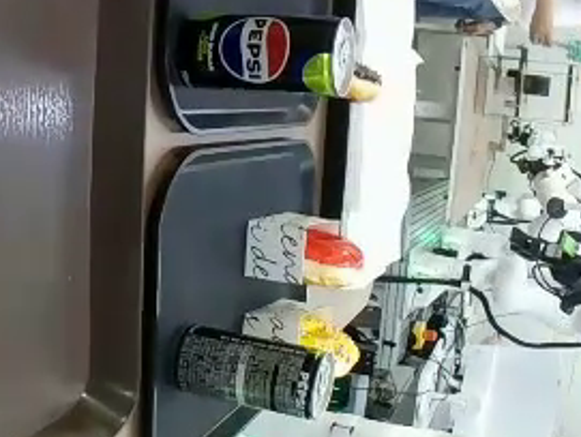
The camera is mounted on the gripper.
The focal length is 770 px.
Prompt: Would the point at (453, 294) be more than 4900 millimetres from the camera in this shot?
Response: no

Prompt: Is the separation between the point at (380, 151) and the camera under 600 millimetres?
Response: no

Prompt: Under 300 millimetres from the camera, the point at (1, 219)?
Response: no

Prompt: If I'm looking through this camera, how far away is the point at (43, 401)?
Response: 414 millimetres

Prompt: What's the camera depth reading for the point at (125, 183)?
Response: 446 millimetres

